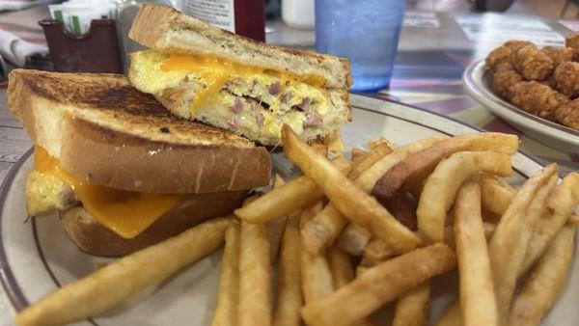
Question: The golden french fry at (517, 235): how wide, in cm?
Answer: 1.4 centimetres

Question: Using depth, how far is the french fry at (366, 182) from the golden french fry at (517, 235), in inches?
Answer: 2.6 inches

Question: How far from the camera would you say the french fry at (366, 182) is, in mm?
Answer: 311 millimetres

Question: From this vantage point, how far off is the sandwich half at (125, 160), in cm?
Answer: 31.5 centimetres

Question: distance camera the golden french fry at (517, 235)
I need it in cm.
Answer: 29.2 centimetres

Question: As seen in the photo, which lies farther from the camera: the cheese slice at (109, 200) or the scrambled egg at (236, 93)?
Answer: the scrambled egg

